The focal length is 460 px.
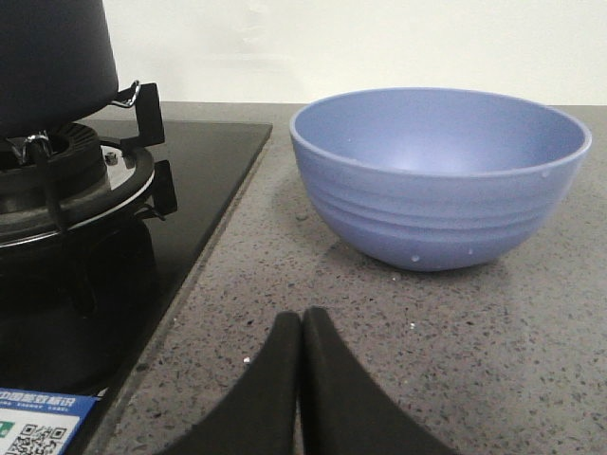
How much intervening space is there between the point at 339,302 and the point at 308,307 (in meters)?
0.015

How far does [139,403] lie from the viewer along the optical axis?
0.180m

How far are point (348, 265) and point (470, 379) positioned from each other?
92 mm

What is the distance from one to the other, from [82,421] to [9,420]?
1.04 inches

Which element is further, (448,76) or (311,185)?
(448,76)

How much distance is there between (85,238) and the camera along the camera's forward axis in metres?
0.278

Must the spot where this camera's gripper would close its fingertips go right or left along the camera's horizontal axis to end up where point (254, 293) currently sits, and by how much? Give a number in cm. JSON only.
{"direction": "left", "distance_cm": 2.8}

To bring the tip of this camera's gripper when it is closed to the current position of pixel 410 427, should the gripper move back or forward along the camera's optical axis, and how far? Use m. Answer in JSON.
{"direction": "back", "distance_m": 0.050}

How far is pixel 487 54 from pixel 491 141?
304 millimetres

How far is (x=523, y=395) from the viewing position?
0.179 metres

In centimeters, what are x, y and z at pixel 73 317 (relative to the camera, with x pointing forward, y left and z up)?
(21.5, 10.7, -4.6)

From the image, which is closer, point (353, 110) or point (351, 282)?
point (351, 282)

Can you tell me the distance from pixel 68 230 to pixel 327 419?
0.256m

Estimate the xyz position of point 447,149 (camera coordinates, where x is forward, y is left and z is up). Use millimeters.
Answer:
(315, -95, 46)

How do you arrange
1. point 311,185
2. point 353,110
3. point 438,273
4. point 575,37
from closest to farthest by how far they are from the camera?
point 311,185 < point 438,273 < point 353,110 < point 575,37

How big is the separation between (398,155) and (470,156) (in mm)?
47

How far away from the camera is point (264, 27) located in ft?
1.786

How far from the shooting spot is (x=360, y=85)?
571mm

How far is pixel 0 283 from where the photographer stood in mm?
239

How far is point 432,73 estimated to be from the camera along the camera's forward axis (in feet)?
1.842

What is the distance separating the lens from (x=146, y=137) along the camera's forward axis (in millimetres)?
384

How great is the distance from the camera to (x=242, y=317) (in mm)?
222

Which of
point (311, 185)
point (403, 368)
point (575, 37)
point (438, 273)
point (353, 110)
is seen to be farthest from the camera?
point (575, 37)

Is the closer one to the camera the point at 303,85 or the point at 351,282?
the point at 351,282

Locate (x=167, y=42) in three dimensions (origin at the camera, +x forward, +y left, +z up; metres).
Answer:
(0.556, 0.166, 0.209)

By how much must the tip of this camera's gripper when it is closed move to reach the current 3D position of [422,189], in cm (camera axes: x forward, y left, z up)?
(6.9, -4.6, 4.3)

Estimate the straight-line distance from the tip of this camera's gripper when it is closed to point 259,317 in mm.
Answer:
108
